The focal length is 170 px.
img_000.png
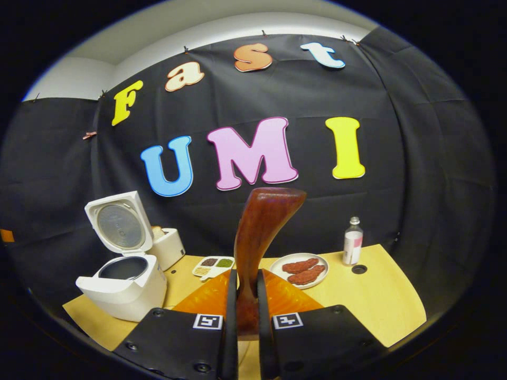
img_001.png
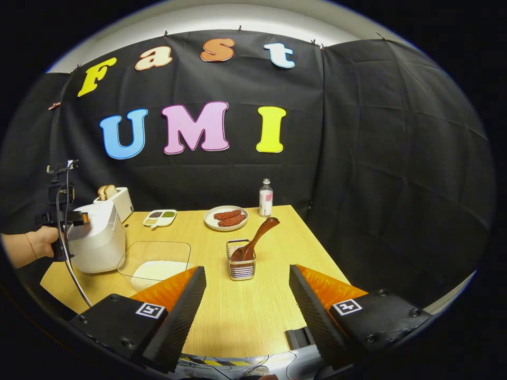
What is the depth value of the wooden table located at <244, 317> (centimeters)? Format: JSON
{"estimate_cm": 29.0}
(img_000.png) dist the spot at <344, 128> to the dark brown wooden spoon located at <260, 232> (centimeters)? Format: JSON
{"estimate_cm": 73.6}
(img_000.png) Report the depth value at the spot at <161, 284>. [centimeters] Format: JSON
{"estimate_cm": 40.5}
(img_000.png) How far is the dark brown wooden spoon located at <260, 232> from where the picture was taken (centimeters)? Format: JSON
{"estimate_cm": 9.6}
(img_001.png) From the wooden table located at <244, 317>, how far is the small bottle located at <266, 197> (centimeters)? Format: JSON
{"estimate_cm": 54.9}
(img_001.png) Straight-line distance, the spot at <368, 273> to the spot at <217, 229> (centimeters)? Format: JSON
{"estimate_cm": 85.4}
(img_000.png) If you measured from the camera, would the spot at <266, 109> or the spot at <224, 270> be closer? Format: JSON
{"estimate": "spot at <224, 270>"}
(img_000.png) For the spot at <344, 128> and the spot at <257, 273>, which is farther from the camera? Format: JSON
{"estimate": "spot at <344, 128>"}
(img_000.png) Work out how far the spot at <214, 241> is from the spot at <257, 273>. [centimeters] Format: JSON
{"estimate_cm": 74.2}
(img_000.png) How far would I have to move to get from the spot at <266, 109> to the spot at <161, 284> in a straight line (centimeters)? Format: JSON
{"estimate_cm": 85.5}
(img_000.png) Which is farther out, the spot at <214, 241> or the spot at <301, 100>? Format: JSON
{"estimate": "spot at <214, 241>"}
